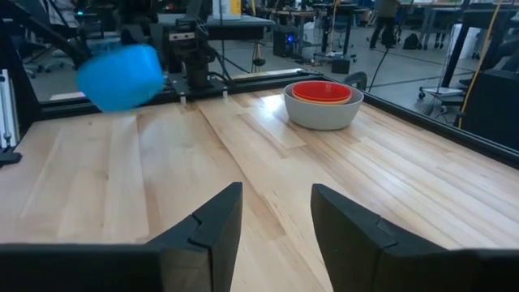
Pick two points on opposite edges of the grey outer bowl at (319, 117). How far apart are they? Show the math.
True span ≈ 13.9 cm
Edges: (286, 105), (359, 108)
Span in the image = sqrt((359 - 286)^2 + (108 - 105)^2) = 73 px
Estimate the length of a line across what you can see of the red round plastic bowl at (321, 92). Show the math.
True span ≈ 12.1 cm
Edges: (292, 92), (351, 92)
Span in the image = 351 - 292 = 59 px
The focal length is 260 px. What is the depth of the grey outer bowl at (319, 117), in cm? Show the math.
Distance = focal length * true span / span in the image = 260 * 13.9 / 73 = 49.5 cm
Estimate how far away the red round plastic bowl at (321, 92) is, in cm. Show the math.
Distance = focal length * true span / span in the image = 260 * 12.1 / 59 = 53.3 cm
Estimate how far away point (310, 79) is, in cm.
78.4
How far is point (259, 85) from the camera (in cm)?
72.7
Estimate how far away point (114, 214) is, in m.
0.316
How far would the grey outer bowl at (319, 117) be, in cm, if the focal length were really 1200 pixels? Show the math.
Distance = focal length * true span / span in the image = 1200 * 13.9 / 73 = 228.5 cm
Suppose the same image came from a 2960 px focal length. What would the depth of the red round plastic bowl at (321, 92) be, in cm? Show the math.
Distance = focal length * true span / span in the image = 2960 * 12.1 / 59 = 607.1 cm
